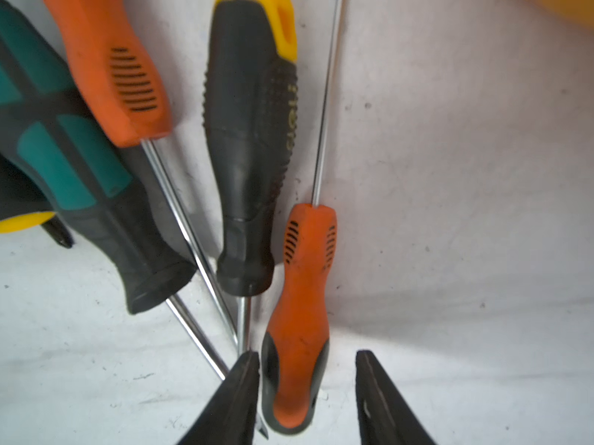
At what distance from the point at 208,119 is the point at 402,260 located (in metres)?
0.080

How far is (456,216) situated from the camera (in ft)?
0.286

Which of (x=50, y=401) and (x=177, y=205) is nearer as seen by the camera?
(x=177, y=205)

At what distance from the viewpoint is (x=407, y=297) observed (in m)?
0.098

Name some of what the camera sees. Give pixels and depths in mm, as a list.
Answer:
- small rubber-handled screwdriver (299, 327): 86 mm

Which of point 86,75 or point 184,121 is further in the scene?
point 184,121

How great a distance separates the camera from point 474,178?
83 millimetres

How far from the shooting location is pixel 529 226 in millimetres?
84

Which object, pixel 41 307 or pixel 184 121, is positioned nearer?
pixel 184 121

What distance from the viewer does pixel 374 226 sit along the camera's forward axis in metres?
0.092

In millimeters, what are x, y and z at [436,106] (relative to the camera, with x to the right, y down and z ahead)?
(45, -35, 79)

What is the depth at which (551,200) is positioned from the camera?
0.081m

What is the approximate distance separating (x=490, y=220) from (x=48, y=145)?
14.2 cm

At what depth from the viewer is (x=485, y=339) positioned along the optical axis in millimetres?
98

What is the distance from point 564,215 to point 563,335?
4.7cm

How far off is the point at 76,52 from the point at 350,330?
0.410 feet

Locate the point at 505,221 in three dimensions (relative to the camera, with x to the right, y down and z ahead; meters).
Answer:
(0.074, 0.000, 0.085)

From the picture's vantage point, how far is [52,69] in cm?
7.4
